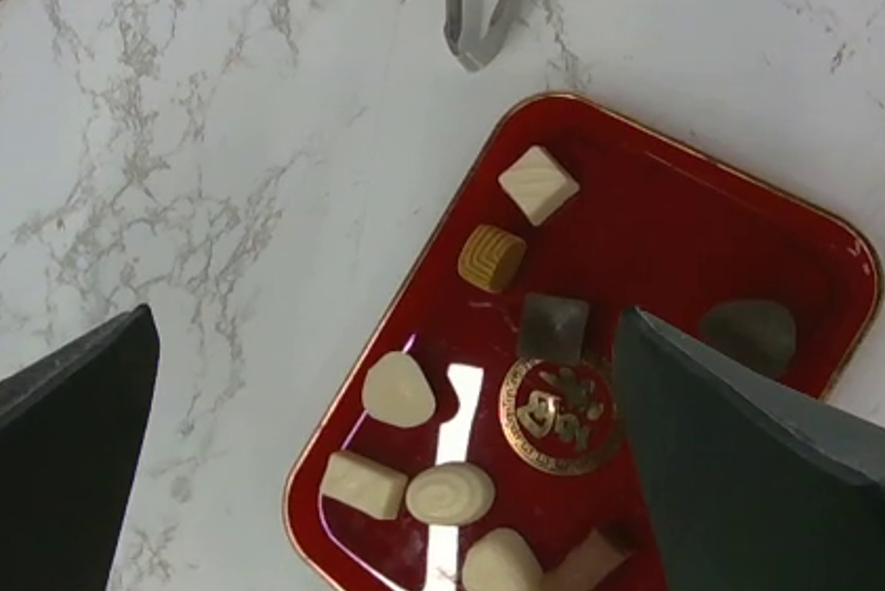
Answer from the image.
If this photo were turned upside down, which would then appear lower in it: the cream square at (x=541, y=186) or the dark square at (x=553, y=327)?
A) the dark square
B) the cream square
B
Judging by the camera image, is 'the gripper is not to the right of the dark square at (x=553, y=327)' false or true?
A) true
B) false
A
If this image were rotated 180 degrees, which side of the gripper would the dark square at (x=553, y=327) be on, left or right?
A) left
B) right
A
